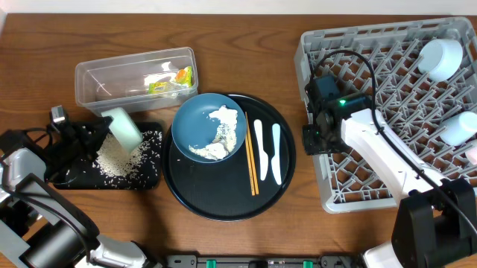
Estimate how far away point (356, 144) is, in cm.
56.1
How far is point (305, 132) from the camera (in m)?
0.767
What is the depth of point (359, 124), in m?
0.550
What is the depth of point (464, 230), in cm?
43.9
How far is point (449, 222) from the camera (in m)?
0.465
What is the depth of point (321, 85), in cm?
66.6
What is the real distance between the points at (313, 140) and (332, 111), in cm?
17.5
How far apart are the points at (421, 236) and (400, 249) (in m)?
0.062
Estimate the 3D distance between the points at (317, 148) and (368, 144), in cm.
23.1
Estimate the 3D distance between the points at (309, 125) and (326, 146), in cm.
6.5
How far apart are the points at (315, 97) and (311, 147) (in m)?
0.125
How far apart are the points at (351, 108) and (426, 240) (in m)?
0.237
